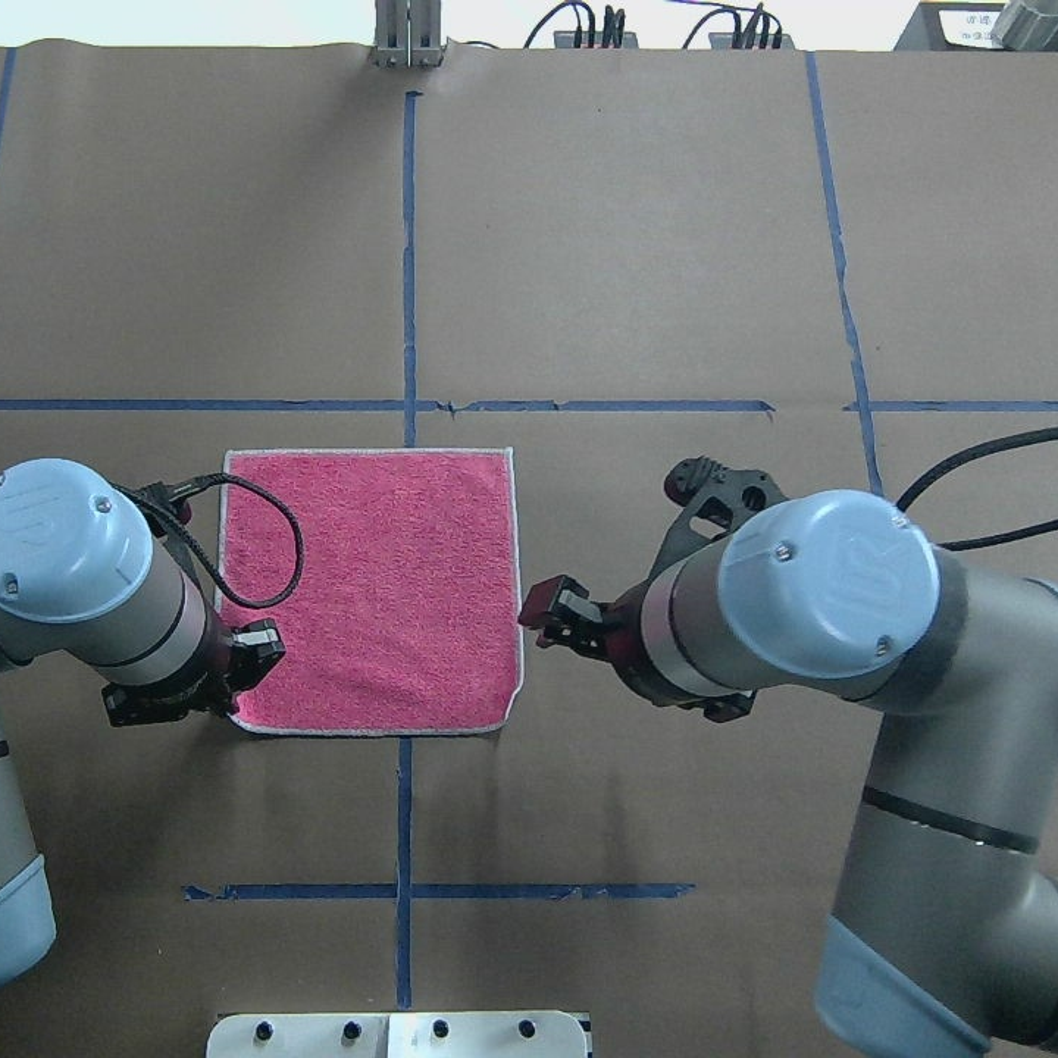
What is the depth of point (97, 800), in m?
0.776
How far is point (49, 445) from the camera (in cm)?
88.6
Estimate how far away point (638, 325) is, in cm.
93.0
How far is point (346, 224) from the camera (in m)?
0.968
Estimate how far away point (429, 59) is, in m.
1.021
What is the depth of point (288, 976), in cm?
73.5
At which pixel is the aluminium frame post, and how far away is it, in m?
(407, 34), 0.992 m
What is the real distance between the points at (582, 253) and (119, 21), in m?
0.645
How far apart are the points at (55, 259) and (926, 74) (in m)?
0.871
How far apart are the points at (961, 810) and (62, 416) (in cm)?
74.2
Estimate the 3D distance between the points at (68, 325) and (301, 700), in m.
0.409
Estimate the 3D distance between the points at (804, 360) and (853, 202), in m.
0.182
